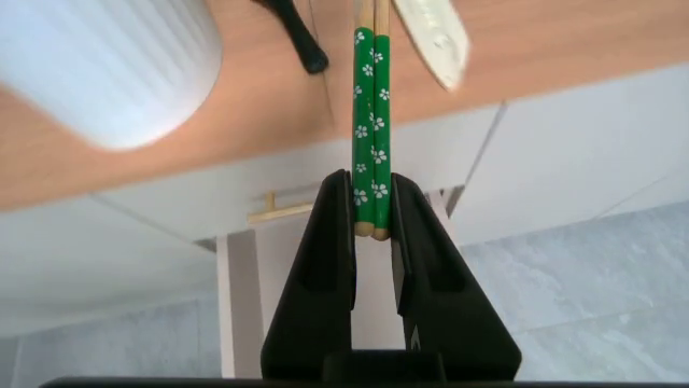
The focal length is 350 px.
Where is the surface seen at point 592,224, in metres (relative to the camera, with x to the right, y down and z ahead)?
(0.704, 0.091, 0.988)

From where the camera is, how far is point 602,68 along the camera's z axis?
32.3 cm

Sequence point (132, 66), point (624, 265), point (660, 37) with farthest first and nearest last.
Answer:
point (624, 265) > point (660, 37) > point (132, 66)

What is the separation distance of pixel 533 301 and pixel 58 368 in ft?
4.401

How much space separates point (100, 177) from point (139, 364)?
0.902 metres

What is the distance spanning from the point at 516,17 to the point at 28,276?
0.712m

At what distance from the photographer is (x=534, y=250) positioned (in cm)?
97.9

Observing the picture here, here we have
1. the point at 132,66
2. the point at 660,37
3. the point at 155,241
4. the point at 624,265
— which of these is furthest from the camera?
the point at 624,265

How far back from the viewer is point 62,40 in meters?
0.210

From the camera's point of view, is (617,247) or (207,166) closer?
(207,166)

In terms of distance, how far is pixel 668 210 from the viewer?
38.70 inches

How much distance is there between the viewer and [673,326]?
894 millimetres

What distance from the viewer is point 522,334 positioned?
903mm

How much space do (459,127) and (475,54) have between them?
0.237 ft

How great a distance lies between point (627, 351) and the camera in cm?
88.6

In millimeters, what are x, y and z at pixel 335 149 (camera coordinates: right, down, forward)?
(-8, -43, 353)

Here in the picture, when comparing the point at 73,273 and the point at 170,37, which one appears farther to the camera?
the point at 73,273

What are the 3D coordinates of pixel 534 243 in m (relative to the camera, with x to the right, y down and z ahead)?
(0.537, 0.142, 0.985)

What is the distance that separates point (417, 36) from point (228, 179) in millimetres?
237

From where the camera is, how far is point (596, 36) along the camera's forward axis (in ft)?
1.101

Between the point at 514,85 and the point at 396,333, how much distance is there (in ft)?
1.493

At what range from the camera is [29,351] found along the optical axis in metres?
1.027

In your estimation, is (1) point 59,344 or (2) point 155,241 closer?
(2) point 155,241
